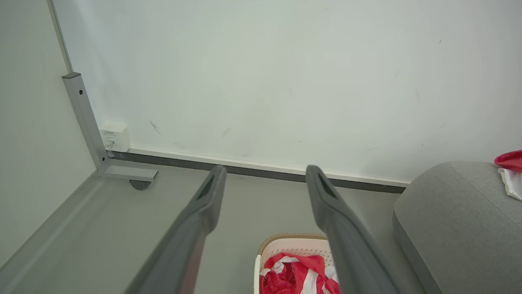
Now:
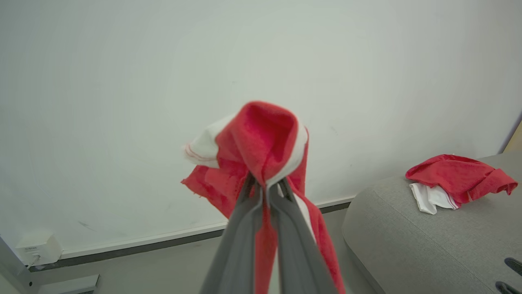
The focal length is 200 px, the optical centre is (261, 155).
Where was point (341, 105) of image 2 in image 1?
[438, 67]
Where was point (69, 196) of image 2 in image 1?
[148, 95]
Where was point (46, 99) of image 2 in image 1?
out of view
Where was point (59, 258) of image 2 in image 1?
[127, 151]
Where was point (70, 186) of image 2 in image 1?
[151, 85]
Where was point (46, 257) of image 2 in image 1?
[118, 145]
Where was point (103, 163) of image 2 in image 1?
[183, 70]
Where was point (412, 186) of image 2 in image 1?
[503, 170]
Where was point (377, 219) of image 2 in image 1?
[447, 195]
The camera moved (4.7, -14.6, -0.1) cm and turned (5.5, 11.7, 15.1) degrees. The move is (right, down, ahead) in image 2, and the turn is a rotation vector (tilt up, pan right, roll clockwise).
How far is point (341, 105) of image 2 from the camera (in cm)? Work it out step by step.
Same point in image 1: (438, 67)
Lens distortion: too large to triangulate
Estimated depth ≈ 72.0 cm
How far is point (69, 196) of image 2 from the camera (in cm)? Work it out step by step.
Same point in image 1: (148, 95)
Lens distortion: too large to triangulate
Estimated depth ≈ 58.1 cm
